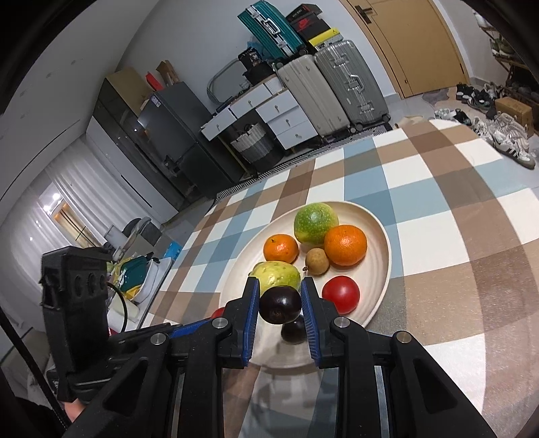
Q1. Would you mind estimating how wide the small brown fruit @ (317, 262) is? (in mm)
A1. roughly 24 millimetres

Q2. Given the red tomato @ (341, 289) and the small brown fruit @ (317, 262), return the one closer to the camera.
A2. It's the red tomato.

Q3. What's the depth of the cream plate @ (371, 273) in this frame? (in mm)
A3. Its depth is about 181 millimetres.

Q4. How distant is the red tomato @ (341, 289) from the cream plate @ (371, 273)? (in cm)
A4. Just about 4.3 centimetres.

